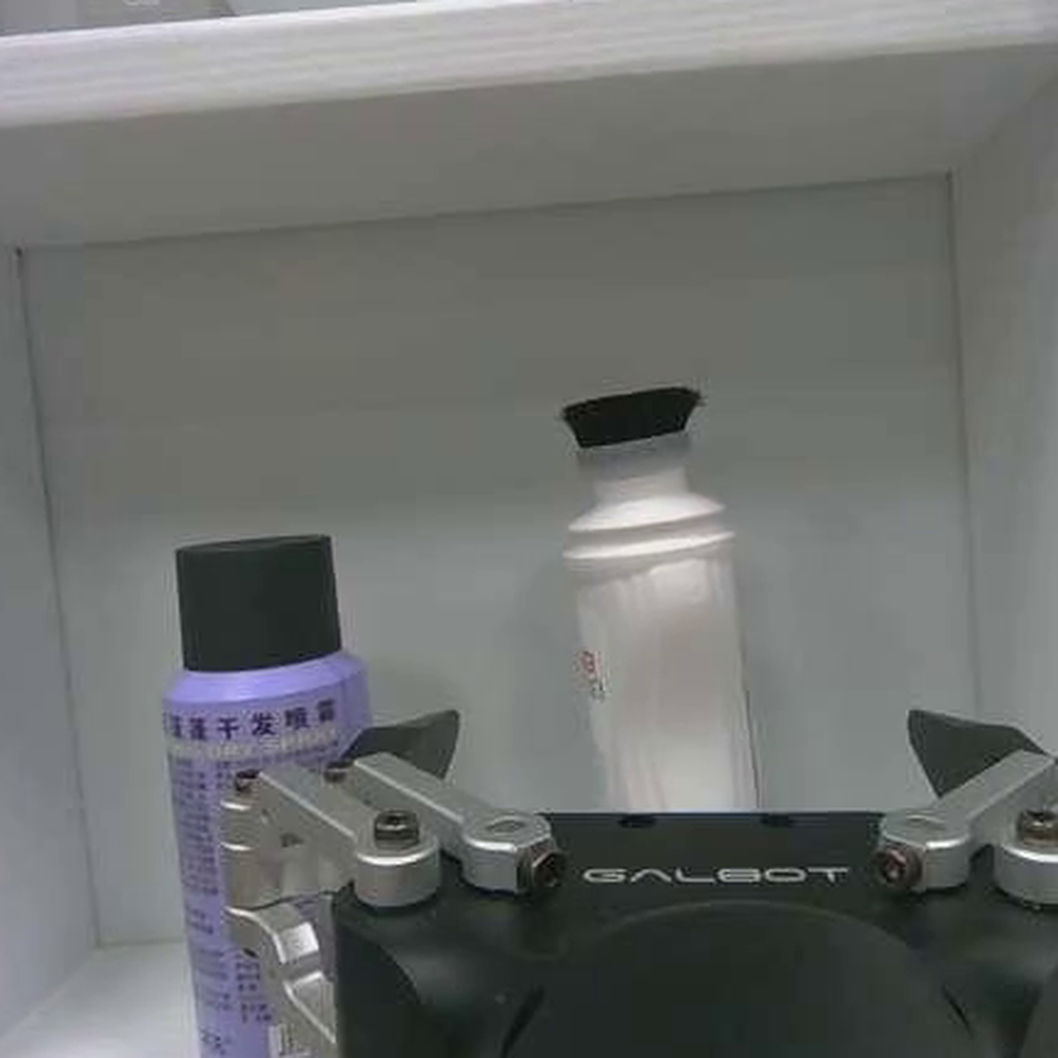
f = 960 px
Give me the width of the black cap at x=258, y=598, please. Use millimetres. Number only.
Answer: 32
